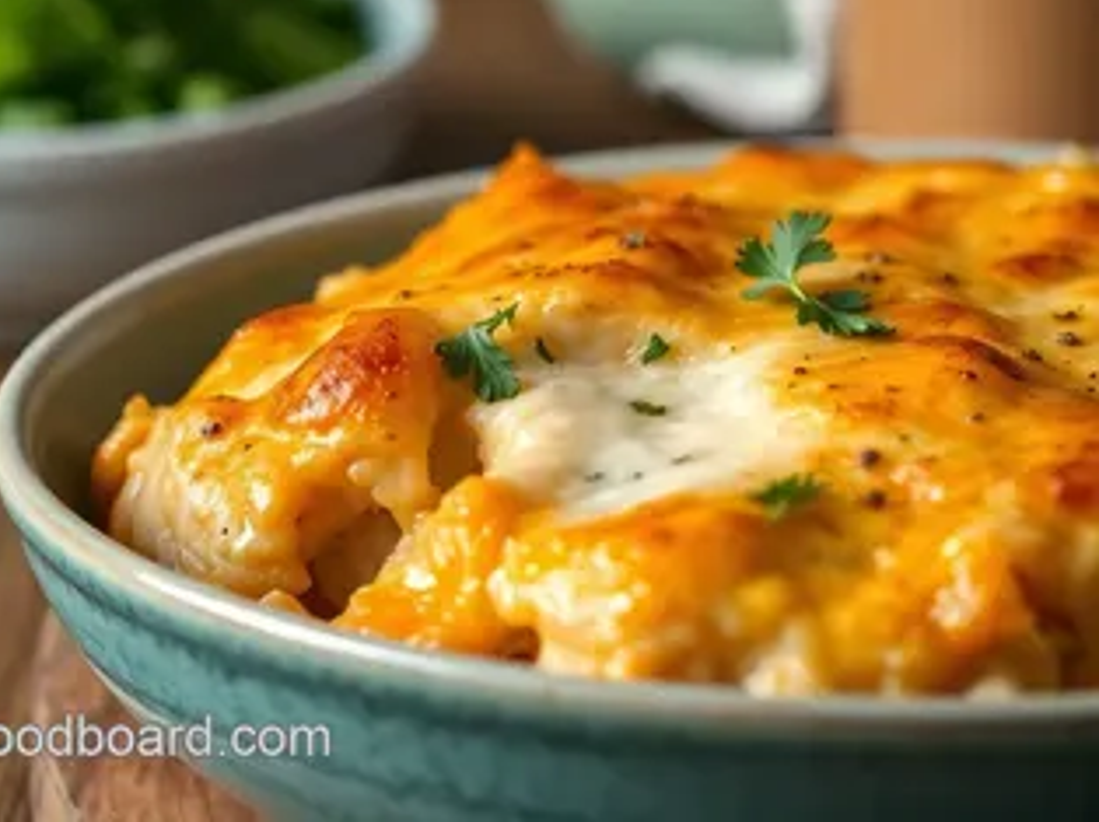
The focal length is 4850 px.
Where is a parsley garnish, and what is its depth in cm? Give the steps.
Pixel: (792, 260)
Edge pixels: (747, 239), (890, 334)
Size in pixels = √((890 − 747)² + (334 − 239)²) = 172 px
Physical size ≈ 2.9 cm
Depth = focal length × physical size / size in pixels = 4850 × 2.9 / 172 = 81.8 cm
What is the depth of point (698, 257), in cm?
83.2
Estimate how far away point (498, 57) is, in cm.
139.0
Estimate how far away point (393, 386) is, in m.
0.782
